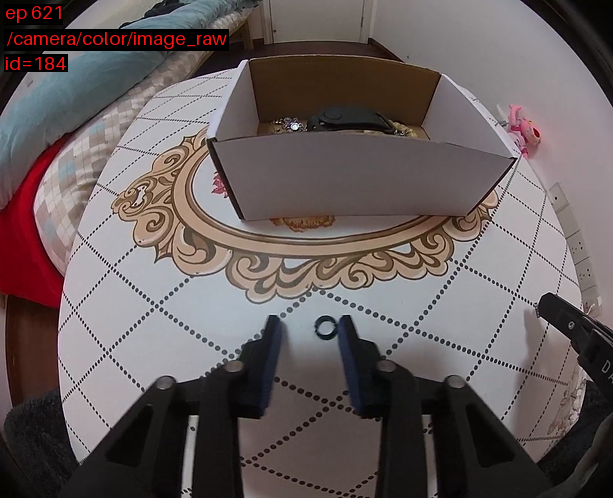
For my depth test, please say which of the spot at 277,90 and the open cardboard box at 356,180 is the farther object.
The spot at 277,90 is further.
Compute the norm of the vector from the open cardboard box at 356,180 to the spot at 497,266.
About 5.3 in apart.
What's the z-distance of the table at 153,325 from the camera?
I'd say 5.0 in.
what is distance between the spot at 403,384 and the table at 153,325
The distance is about 5.7 in.
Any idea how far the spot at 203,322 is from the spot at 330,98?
Approximately 8.1 in.
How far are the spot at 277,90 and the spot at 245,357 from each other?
About 7.9 in, straight-line.
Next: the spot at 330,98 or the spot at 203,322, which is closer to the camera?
The spot at 203,322, it seems.
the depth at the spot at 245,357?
Estimated at 3.3 in.
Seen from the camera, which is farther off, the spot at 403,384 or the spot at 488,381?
I think the spot at 488,381.
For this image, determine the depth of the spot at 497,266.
Depth: 5.5 in.
